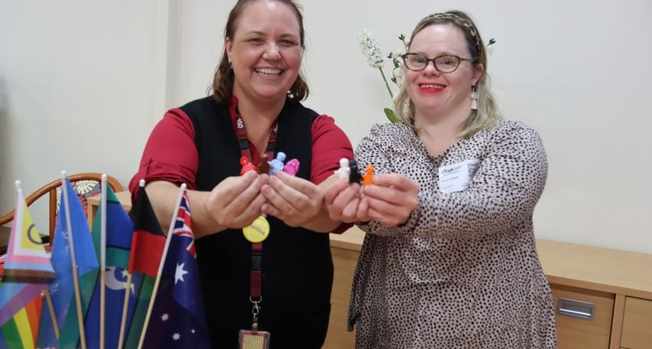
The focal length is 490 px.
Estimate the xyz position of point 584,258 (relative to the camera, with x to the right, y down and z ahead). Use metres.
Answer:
(1.11, 0.36, 2.12)

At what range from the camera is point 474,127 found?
1360 millimetres

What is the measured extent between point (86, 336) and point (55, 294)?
109 mm

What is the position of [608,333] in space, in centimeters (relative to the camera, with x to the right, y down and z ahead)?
(104, 58, 181)

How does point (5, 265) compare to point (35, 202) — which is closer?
point (5, 265)

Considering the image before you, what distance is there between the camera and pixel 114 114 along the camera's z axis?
12.1 ft

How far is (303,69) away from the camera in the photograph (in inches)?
110

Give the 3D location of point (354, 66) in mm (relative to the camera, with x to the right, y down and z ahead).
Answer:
(170, -641, 2914)

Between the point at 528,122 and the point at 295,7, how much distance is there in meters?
1.58

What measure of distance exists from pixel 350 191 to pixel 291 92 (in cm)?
52

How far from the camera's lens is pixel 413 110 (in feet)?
4.95

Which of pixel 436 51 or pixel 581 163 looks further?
pixel 581 163

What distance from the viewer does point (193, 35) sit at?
3365mm

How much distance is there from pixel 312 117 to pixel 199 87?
219cm

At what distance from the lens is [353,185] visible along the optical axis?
113cm

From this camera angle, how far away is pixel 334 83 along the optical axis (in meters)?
2.99

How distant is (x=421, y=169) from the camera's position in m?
1.34

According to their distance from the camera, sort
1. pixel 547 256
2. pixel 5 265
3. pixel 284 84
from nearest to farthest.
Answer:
pixel 5 265
pixel 284 84
pixel 547 256

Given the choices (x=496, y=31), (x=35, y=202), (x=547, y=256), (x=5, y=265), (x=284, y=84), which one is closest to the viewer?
(x=5, y=265)

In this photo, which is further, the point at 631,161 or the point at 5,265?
the point at 631,161

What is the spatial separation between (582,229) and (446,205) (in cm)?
164

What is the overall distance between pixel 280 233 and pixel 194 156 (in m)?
0.30

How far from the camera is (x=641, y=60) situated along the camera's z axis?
2.25 metres
